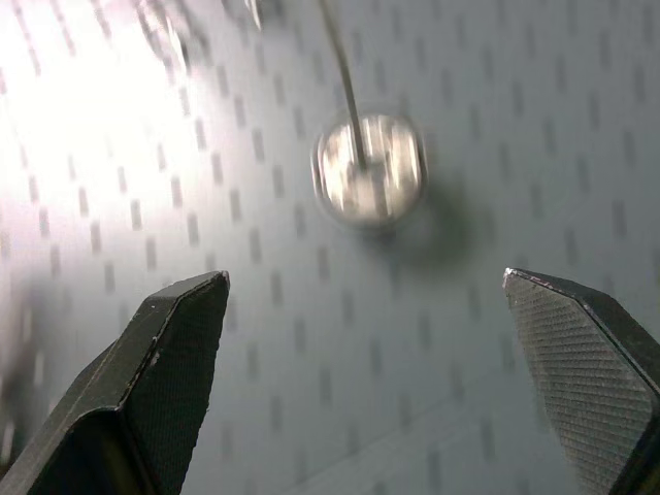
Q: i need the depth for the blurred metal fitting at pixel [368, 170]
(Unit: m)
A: about 0.187 m
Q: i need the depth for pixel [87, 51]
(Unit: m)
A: about 0.270 m
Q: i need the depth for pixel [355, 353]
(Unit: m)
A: about 0.186 m
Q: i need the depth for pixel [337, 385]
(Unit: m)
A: about 0.183 m
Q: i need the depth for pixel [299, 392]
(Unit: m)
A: about 0.185 m
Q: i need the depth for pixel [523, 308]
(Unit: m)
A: about 0.096 m
